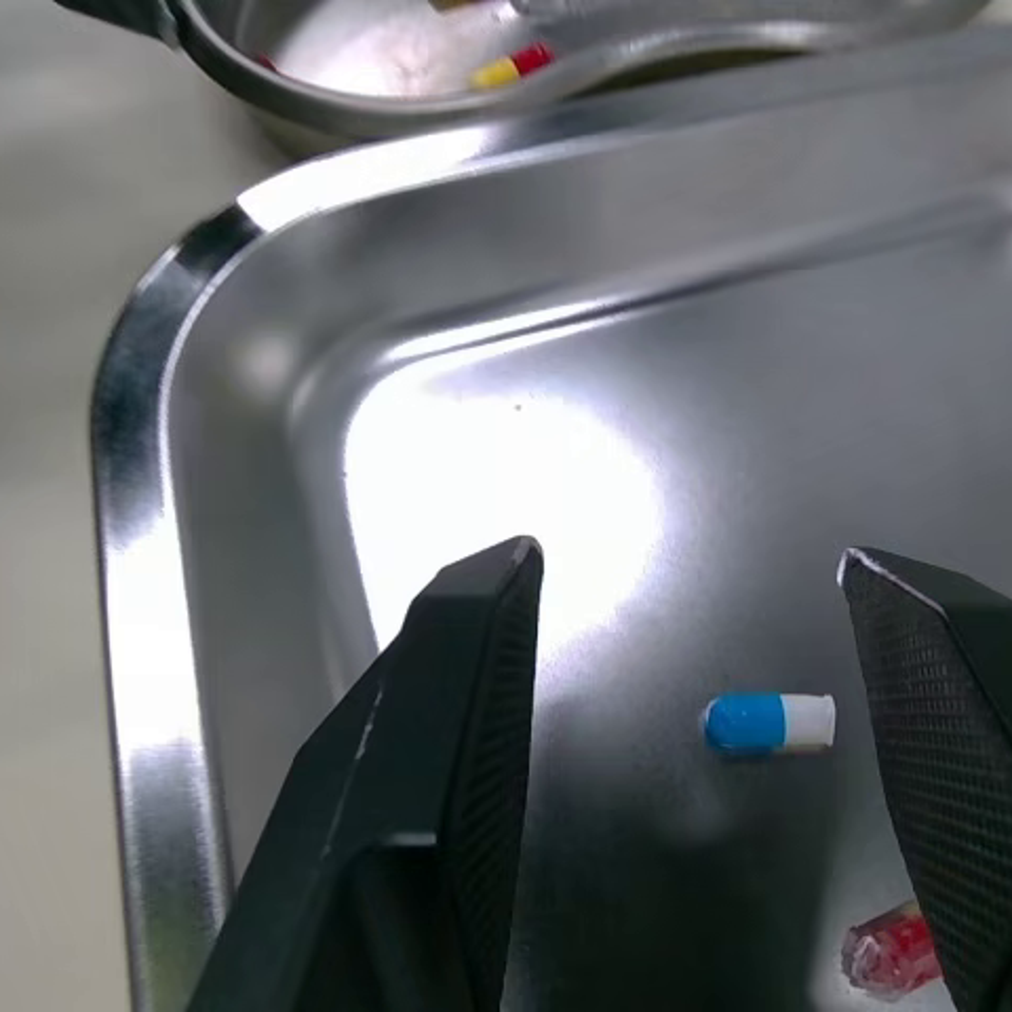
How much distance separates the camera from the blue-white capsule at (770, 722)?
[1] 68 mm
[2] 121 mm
[2] 121 mm
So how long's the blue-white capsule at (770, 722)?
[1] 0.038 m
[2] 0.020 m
[2] 0.020 m
